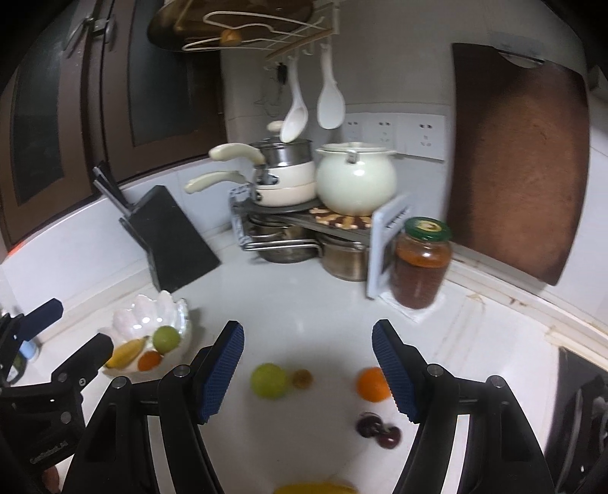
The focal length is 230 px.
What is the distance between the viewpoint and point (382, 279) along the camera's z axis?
39.9cm

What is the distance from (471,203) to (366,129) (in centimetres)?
27.4

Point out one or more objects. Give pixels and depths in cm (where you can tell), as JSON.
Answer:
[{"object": "small brown fruit", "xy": [302, 378], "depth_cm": 26.9}, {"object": "shell-shaped glass bowl", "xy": [152, 308]}, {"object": "green apple", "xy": [165, 339], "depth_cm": 28.8}, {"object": "yellow fruit", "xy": [315, 487]}, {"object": "banana", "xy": [127, 352], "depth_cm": 28.1}]

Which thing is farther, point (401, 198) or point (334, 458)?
point (401, 198)

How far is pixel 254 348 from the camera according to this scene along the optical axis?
33.9 cm

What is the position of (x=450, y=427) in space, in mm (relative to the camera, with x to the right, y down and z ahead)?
(40, 46, 44)

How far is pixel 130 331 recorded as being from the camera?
0.326 meters

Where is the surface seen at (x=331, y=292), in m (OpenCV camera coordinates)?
(0.046, 0.059, 0.447)

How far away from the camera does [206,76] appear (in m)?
0.462

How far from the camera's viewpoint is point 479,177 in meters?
0.302

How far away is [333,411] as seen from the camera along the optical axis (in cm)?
24.4

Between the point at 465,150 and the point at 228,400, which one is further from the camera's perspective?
the point at 465,150

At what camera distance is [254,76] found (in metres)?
0.482

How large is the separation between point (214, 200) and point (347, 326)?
46.8 centimetres

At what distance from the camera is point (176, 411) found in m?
0.051

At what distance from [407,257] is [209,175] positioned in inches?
15.04

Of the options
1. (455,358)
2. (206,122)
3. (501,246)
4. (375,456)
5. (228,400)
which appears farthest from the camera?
(206,122)

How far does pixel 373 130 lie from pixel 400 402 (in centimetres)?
51.1
